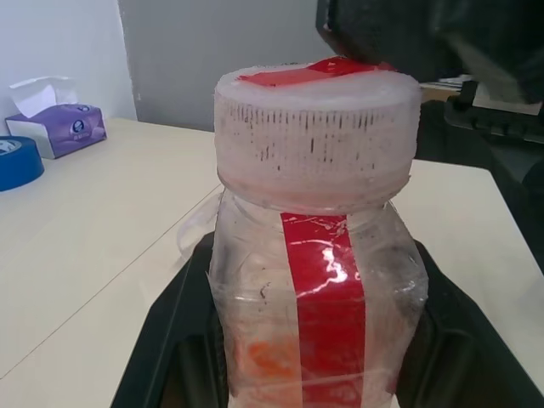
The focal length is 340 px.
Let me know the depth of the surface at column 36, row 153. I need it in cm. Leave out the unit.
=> 49.2
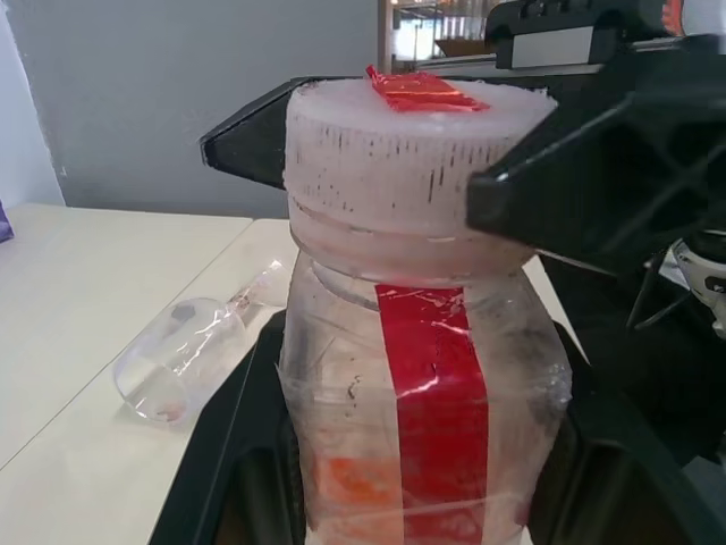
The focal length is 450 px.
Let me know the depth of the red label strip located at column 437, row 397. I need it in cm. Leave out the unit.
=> 5.5
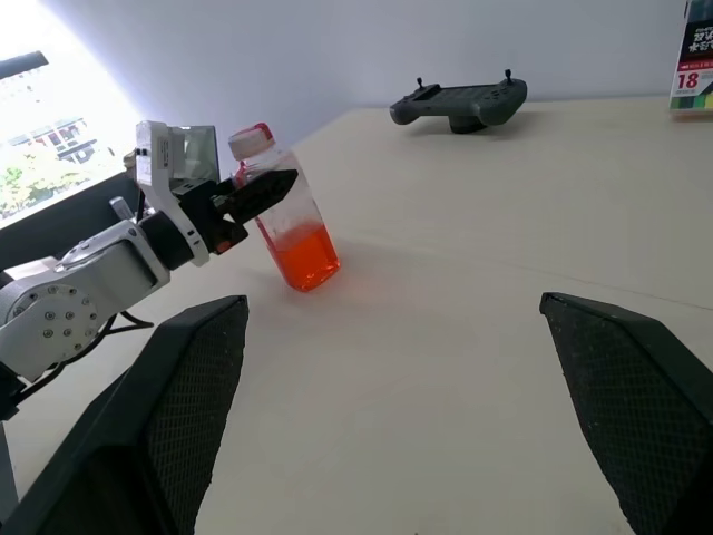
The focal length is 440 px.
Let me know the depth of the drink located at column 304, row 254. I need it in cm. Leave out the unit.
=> 42.6
